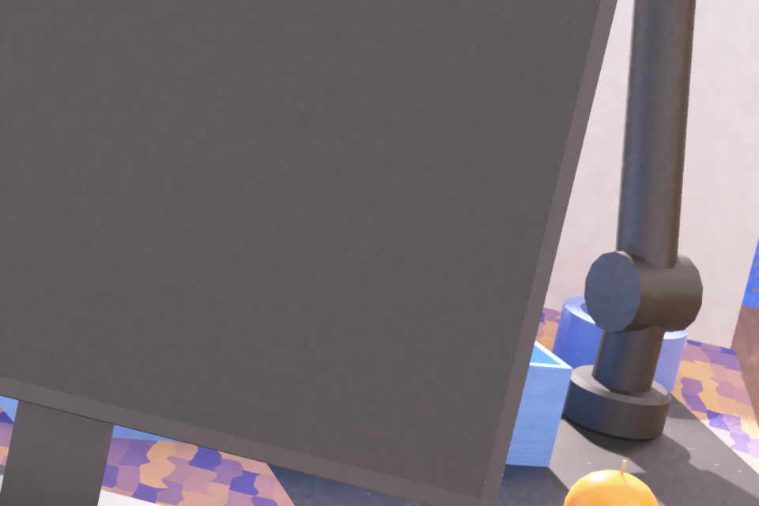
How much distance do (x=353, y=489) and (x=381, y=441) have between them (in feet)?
0.874

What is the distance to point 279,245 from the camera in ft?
5.538

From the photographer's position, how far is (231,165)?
1.682 metres

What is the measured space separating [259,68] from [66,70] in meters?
0.112

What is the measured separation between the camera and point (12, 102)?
169.1cm

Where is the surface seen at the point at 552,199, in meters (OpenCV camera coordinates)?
(0.097, -0.030, 1.661)

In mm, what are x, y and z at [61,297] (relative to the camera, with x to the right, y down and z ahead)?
(-185, 26, 1712)

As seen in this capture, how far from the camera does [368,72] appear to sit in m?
1.660

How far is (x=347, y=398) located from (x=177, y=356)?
10.2cm

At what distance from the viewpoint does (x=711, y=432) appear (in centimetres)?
228.9

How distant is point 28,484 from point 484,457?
0.902ft

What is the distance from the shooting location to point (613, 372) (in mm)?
2216

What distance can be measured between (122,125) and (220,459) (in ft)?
1.160

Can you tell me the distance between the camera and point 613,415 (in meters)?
2.205

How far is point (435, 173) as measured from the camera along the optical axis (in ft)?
5.469

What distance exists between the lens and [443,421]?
1697 millimetres

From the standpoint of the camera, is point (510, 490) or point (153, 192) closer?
point (153, 192)

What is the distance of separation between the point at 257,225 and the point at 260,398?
0.102m

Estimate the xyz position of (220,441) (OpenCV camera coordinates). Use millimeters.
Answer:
(-93, 110, 1718)
